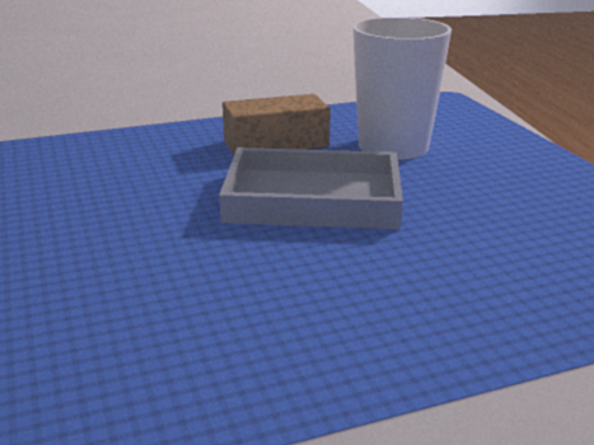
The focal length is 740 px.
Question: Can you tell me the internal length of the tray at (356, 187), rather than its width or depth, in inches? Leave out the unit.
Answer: 3.7

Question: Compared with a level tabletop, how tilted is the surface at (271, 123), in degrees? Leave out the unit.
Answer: 90

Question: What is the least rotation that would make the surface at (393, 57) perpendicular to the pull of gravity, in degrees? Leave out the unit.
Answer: 85

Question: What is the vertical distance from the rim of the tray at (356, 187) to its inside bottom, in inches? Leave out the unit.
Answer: 0.5

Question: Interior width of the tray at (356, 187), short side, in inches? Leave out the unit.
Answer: 2.5

